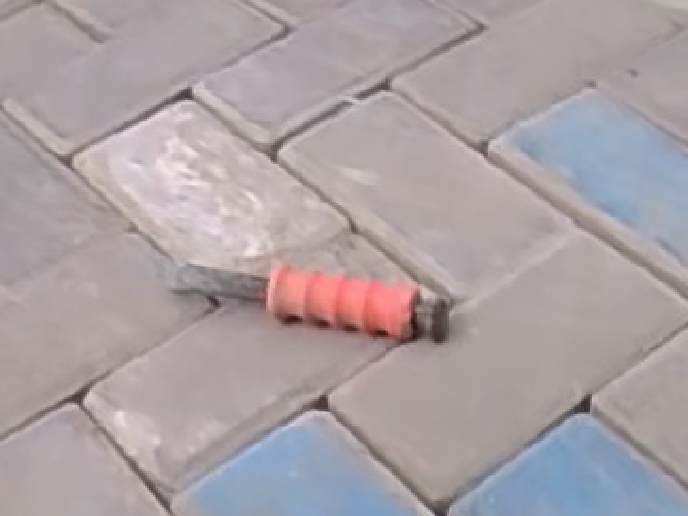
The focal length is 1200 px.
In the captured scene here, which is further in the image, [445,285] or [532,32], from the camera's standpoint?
[532,32]

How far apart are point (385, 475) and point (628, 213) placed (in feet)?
0.84

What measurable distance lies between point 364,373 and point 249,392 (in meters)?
0.07

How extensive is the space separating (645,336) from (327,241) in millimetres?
219

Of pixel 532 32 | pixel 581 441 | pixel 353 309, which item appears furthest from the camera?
pixel 532 32

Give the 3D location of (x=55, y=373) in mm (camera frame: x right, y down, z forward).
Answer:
(-171, 70, 733)

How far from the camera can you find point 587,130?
832 millimetres

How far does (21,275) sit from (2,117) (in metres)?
0.20

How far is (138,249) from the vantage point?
0.81 metres

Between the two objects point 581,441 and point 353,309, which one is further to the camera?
point 353,309

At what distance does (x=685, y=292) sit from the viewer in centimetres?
71.4

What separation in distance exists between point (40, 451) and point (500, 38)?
0.47 metres

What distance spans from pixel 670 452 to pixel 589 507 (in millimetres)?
57

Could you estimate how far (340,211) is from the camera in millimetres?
809

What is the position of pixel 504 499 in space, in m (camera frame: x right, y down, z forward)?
(0.083, 0.127, 0.620)

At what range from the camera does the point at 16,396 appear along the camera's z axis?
2.380ft

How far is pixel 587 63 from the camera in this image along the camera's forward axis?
2.945ft

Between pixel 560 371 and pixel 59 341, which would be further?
pixel 59 341

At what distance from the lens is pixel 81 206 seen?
85.4cm

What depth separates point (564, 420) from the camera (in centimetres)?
65.3

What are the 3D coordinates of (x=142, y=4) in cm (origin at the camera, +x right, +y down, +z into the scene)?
(-16.7, -21.1, 103.5)

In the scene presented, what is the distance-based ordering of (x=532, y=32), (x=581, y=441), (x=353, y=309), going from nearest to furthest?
(x=581, y=441), (x=353, y=309), (x=532, y=32)

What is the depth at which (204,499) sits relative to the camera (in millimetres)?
647
